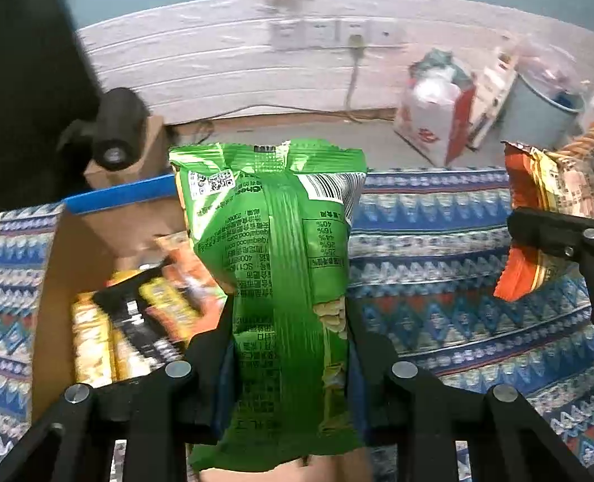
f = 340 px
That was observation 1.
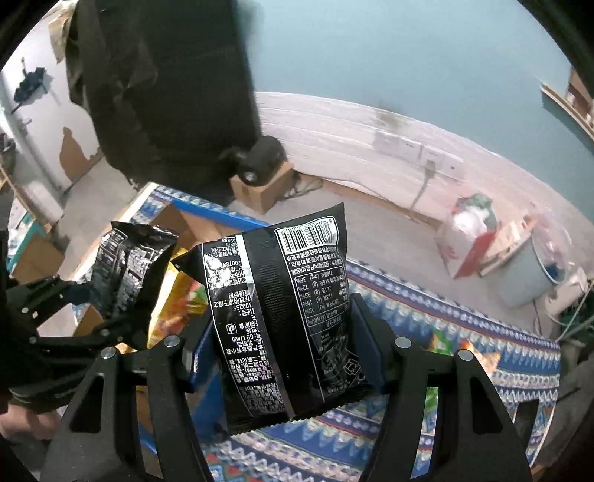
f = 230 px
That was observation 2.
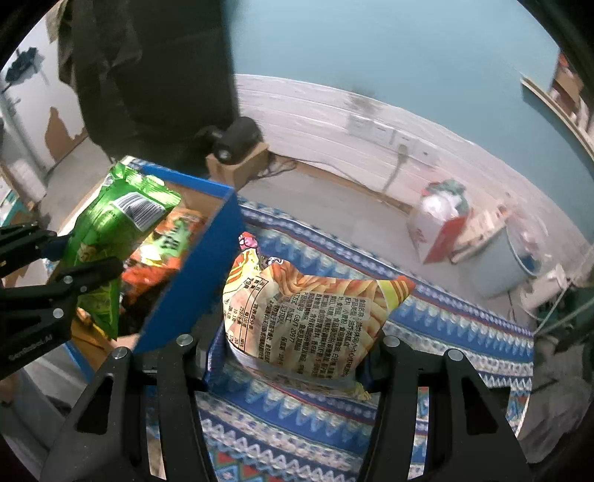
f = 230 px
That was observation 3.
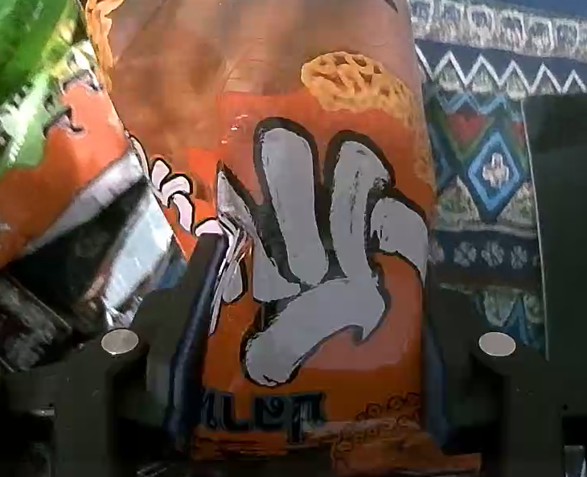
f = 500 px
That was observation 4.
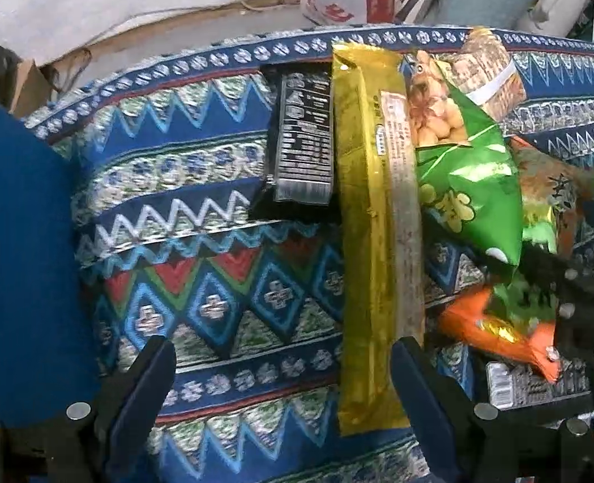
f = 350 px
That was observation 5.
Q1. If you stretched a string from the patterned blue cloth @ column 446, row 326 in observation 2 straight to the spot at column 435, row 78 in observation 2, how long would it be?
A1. Estimated: 0.648 m.

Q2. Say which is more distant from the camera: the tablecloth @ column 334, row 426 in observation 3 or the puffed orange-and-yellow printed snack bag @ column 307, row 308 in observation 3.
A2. The more distant is the tablecloth.

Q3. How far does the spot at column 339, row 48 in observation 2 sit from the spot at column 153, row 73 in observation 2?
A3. 0.559 m or so.

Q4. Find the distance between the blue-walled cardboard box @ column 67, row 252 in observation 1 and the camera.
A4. The blue-walled cardboard box @ column 67, row 252 in observation 1 sits about 0.270 m away.

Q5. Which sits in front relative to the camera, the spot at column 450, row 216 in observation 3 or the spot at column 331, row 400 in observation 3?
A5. The spot at column 331, row 400 in observation 3, I think.

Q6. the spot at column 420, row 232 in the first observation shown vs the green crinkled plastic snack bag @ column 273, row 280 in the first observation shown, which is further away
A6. The spot at column 420, row 232 in the first observation shown is more distant.

